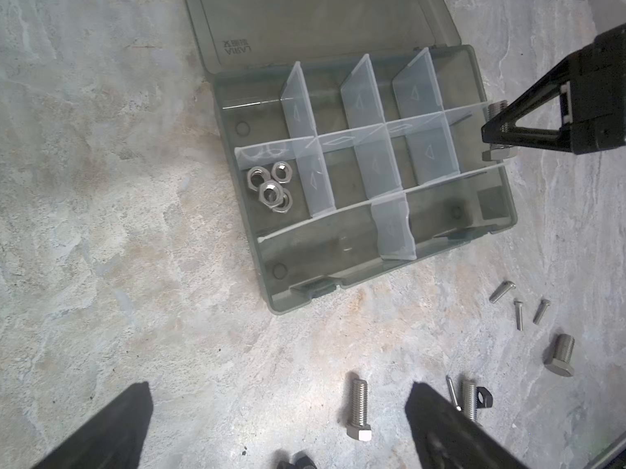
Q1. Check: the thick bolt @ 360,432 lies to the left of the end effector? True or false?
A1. false

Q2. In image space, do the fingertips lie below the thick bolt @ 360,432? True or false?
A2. false

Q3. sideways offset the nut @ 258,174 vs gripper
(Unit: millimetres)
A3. 19 millimetres to the left

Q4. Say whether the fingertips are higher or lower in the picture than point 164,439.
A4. higher

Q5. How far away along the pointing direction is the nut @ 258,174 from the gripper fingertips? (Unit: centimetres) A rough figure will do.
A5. approx. 22 centimetres

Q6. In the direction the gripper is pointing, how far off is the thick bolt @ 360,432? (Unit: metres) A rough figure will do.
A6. approx. 0.10 metres

